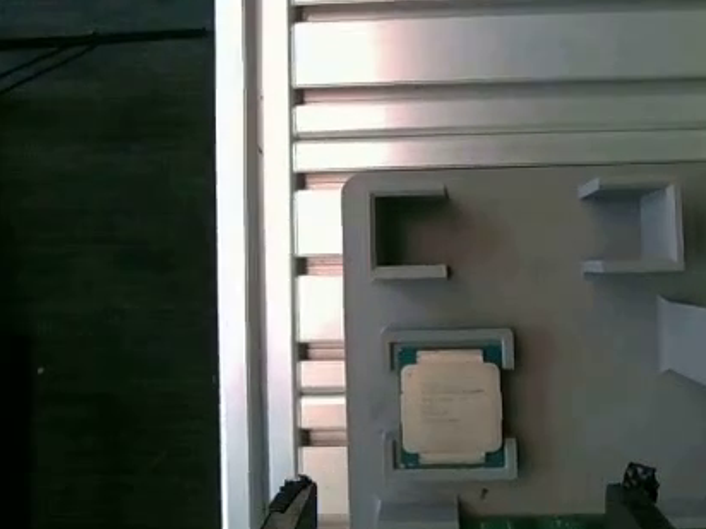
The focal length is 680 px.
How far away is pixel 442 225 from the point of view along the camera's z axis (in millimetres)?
307

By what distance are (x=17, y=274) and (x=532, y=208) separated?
1.162 m

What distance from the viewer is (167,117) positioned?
120.5cm

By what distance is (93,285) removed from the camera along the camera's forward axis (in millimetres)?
1228

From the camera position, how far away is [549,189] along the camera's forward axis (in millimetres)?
299

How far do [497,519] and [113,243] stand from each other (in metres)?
1.048

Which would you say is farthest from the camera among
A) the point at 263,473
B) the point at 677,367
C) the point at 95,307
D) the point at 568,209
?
the point at 95,307

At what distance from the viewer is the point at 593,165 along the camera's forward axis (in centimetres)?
30.3

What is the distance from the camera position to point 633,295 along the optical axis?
29.4cm

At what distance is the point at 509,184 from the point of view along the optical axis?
302 millimetres

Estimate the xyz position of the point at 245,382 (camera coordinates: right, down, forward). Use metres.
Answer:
(-0.049, 0.055, 0.325)

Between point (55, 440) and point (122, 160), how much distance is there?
0.501 metres

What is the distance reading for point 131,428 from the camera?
1.214 m

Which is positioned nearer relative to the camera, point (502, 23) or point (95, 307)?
point (502, 23)

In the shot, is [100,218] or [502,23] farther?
[100,218]

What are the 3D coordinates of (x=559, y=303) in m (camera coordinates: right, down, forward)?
(0.093, 0.018, 0.299)

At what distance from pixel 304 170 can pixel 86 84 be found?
41.27 inches

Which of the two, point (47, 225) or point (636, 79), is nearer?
point (636, 79)

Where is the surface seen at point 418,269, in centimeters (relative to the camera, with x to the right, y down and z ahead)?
(2.6, 0.2, 26.9)

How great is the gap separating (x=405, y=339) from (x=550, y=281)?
0.071 metres

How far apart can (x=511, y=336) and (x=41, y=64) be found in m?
1.085

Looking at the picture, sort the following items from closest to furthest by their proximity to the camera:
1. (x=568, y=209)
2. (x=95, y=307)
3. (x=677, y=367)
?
1. (x=677, y=367)
2. (x=568, y=209)
3. (x=95, y=307)

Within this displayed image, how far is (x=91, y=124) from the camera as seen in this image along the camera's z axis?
123.0 cm
